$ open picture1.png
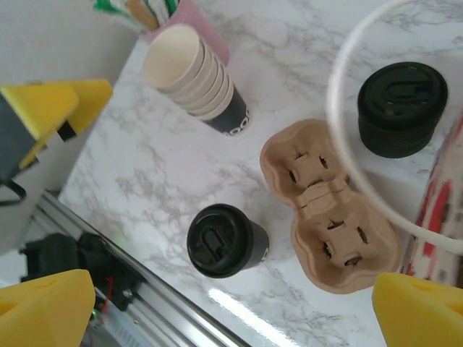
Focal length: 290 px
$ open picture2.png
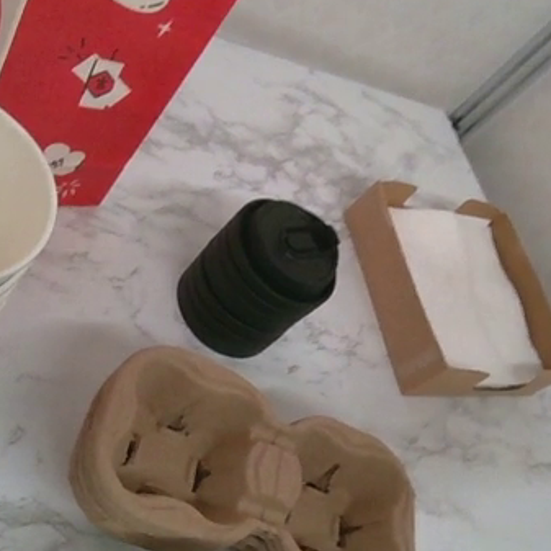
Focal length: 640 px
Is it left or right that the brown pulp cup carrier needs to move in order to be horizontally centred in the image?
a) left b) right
b) right

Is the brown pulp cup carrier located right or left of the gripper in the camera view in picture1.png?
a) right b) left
a) right

